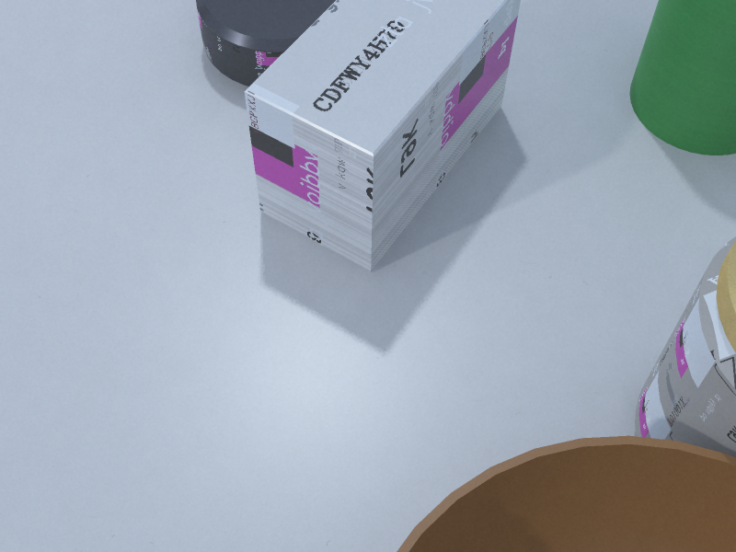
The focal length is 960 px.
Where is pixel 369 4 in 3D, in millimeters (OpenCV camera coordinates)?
(1, -117, 414)

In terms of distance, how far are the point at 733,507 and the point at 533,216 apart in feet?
0.57

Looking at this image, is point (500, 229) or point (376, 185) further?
point (500, 229)

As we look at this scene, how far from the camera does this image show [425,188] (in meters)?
0.44

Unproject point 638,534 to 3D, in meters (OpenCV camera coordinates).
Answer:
(0.095, 0.091, 0.337)

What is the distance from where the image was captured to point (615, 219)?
45.2cm

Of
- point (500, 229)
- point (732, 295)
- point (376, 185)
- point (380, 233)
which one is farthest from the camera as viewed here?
point (500, 229)

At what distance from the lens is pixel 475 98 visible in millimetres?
445

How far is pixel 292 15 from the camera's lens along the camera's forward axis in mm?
476

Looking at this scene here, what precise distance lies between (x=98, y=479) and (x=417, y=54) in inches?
8.43

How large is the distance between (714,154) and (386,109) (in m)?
0.19

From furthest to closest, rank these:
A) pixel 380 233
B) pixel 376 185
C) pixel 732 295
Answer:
pixel 380 233, pixel 376 185, pixel 732 295

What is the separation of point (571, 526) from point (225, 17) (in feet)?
0.96

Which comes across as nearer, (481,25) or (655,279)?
(481,25)

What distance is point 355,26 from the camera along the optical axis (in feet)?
1.33

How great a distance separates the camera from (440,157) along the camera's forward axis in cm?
44.1

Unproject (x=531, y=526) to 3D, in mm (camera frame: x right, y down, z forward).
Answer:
(56, 87, 332)

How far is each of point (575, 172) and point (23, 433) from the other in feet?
0.91

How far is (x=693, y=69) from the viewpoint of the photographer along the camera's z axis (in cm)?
43.8

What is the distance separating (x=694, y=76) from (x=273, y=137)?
19.7cm

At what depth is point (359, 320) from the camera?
1.376 ft

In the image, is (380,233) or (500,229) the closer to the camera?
(380,233)

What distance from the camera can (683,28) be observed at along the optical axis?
1.410ft
